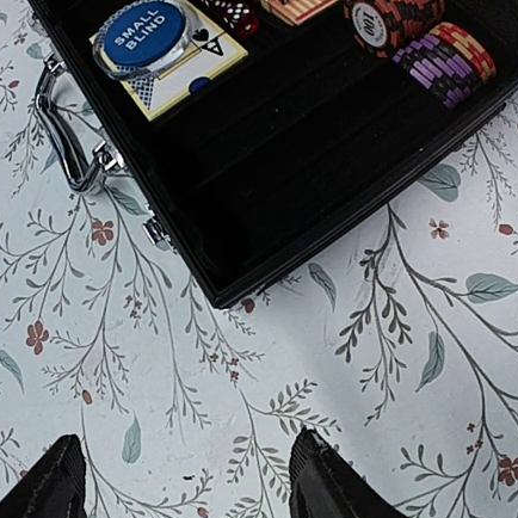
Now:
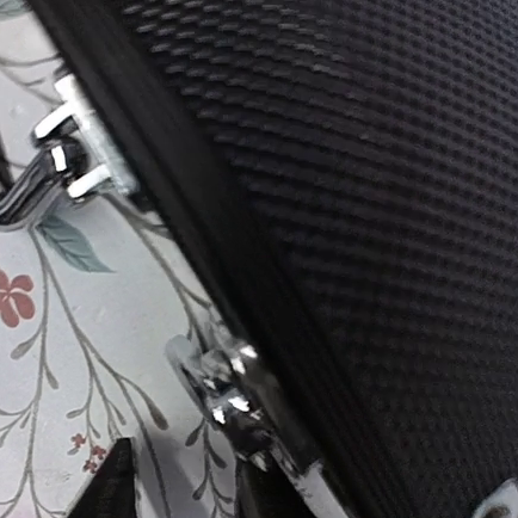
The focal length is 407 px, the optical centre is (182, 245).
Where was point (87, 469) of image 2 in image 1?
[132, 316]
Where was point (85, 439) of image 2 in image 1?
[132, 298]
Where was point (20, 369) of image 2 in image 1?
[105, 265]
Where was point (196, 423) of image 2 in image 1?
[185, 283]
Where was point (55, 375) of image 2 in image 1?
[120, 265]
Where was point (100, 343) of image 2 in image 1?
[141, 246]
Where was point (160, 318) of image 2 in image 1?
hidden
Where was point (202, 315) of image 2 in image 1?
hidden
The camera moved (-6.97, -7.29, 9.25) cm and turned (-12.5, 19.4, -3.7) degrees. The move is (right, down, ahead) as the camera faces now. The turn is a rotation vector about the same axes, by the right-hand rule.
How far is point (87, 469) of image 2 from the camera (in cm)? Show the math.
Same point in image 1: (132, 316)
Lens distortion: too large to triangulate
Estimated depth ≈ 9.8 cm
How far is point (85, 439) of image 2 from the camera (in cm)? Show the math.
Same point in image 1: (132, 298)
Lens distortion: too large to triangulate
Estimated depth ≈ 9.9 cm
